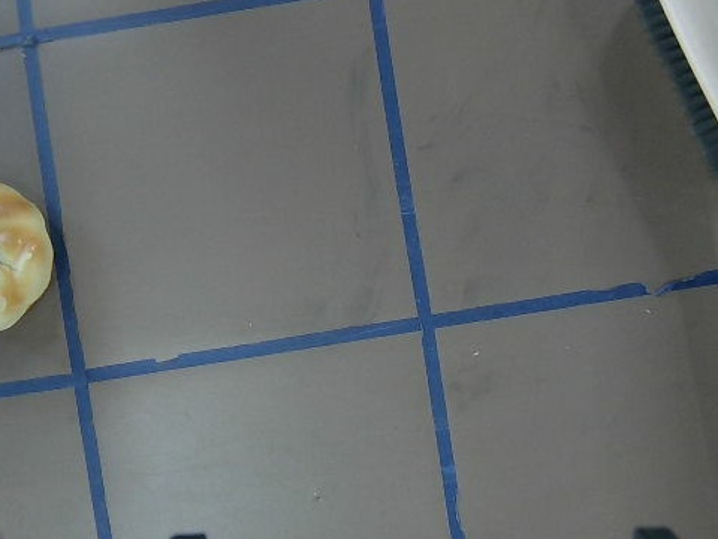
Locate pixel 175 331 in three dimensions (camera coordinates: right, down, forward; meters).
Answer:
(-0.129, 0.044, 0.486)

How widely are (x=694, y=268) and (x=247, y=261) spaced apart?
0.311 m

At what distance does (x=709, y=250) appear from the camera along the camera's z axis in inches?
18.75

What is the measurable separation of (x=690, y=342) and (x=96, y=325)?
0.416 m

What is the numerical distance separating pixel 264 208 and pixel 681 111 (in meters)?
0.297

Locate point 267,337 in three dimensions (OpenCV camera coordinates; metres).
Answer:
(-0.064, 0.048, 0.484)

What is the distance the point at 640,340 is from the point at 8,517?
463 millimetres

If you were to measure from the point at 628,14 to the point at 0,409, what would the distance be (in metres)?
0.519

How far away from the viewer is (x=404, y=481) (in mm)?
480

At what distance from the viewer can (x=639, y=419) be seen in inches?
18.74

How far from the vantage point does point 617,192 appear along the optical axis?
1.570 ft

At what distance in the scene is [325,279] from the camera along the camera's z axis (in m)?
0.484

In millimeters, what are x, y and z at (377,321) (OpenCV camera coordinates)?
(13, 36, 482)

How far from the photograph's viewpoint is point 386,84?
484mm

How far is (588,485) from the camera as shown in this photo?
47.7cm

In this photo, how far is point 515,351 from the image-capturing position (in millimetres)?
479

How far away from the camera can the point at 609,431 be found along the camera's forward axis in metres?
0.477

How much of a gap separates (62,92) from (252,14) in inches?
5.66
